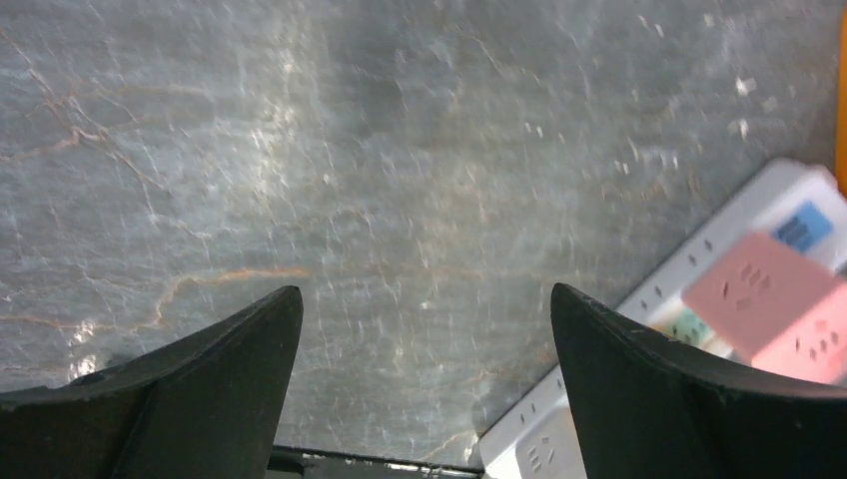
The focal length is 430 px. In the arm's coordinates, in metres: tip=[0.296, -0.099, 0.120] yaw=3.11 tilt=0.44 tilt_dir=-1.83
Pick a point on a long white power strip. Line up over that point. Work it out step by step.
Long white power strip: at (527, 446)
Where the gripper would land: (405, 187)
Error right in the picture ≈ 0.081 m
Error up in the picture ≈ -0.190 m
Picture right, in the arm's axes = (cos(yaw), sin(yaw)) = (cos(3.11), sin(3.11)) = (-1.000, 0.032)
Picture up, in the arm's axes = (-sin(yaw), cos(yaw)) = (-0.032, -1.000)
Move = error right * picture right + error up * picture up = 0.081 * (-1.000, 0.032) + (-0.190) * (-0.032, -1.000) = (-0.075, 0.193) m
Goal = tip + move = (0.296, -0.099) + (-0.075, 0.193) = (0.221, 0.094) m
Length of the move = sqrt((-0.075)^2 + 0.193^2) = 0.207 m
Lined up to begin with (within 0.02 m)? 0.207 >= 0.02, so no
